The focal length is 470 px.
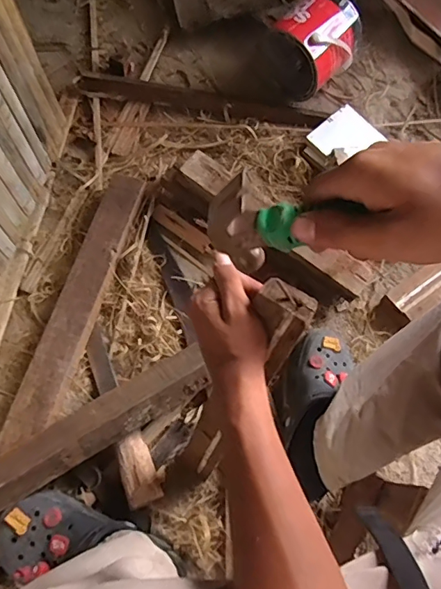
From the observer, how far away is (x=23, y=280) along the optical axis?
2.673 feet

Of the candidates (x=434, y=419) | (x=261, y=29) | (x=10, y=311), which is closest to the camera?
(x=434, y=419)

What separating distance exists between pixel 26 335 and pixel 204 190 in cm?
37.4

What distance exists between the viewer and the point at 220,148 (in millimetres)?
925

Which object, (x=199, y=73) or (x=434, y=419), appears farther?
(x=199, y=73)

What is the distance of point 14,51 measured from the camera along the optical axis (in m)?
0.681

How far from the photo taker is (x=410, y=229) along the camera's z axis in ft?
0.787

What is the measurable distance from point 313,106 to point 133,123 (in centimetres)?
37.6

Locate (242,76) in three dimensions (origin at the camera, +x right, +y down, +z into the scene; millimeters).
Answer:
(46, -462, 976)

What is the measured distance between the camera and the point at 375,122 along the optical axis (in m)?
0.954

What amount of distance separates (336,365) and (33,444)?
1.468ft

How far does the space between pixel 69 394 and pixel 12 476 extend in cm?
15.3

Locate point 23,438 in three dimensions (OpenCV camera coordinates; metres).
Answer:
(-0.276, 0.200, 0.694)

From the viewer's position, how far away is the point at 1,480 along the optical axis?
627 mm

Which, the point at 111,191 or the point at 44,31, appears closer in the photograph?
the point at 111,191

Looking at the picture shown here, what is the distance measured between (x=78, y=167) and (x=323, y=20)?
53.2 cm

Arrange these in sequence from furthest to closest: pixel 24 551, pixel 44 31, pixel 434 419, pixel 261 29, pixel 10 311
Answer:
pixel 44 31 → pixel 261 29 → pixel 10 311 → pixel 24 551 → pixel 434 419

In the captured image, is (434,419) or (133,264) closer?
(434,419)

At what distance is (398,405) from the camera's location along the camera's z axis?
0.589 m

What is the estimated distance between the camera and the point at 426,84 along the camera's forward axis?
99.6 centimetres

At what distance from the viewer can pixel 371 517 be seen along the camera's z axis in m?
0.444

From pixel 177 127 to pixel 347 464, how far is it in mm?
688

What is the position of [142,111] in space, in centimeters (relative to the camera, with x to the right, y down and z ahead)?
(-15.9, -37.4, 95.3)
